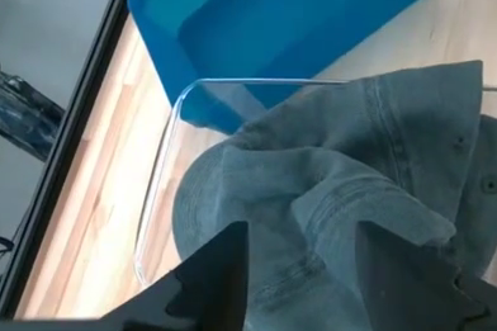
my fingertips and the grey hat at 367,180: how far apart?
3.0in
